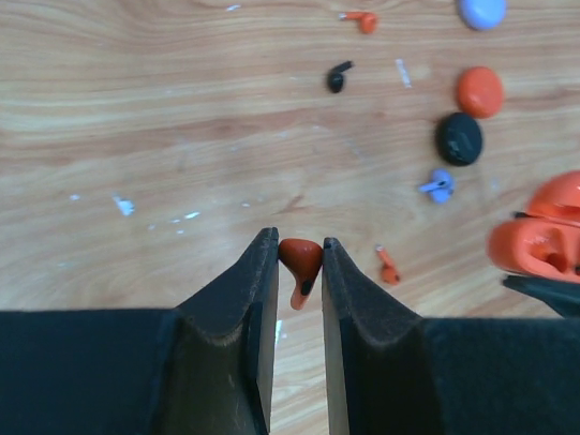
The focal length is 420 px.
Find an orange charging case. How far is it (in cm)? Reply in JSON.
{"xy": [564, 242], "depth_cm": 14.8}
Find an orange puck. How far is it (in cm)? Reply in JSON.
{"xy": [480, 88], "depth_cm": 38.2}
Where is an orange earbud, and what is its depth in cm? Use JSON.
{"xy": [366, 18], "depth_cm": 34.2}
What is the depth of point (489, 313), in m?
0.392
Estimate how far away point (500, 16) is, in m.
0.402
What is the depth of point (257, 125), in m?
0.303
